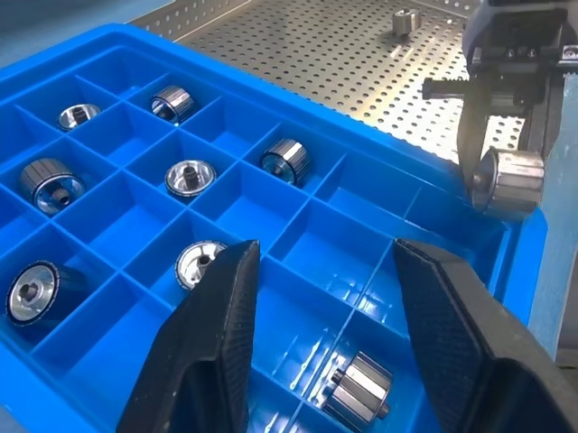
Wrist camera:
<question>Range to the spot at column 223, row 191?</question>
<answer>The z-distance from the camera to the spot at column 223, row 191 is 24.2 cm.</answer>
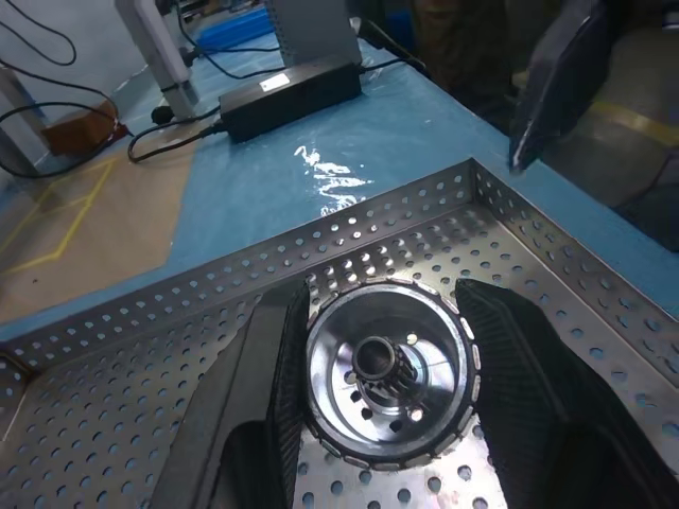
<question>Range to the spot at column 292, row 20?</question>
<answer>The z-distance from the camera to the spot at column 292, row 20 is 63.1 cm.</answer>
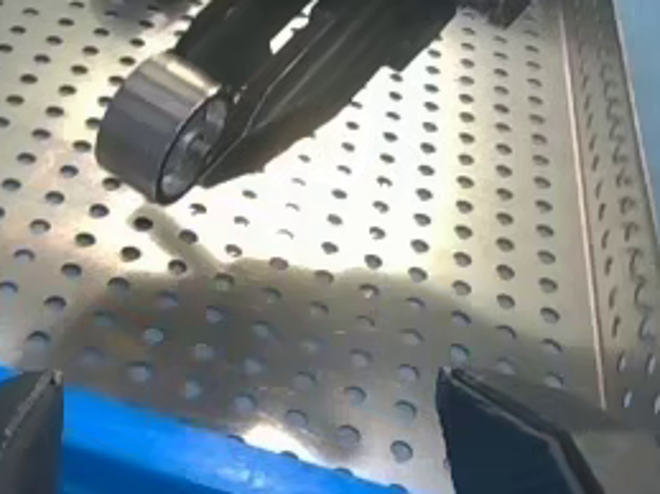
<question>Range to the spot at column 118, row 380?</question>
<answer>The z-distance from the camera to the spot at column 118, row 380 is 26.9 cm.</answer>
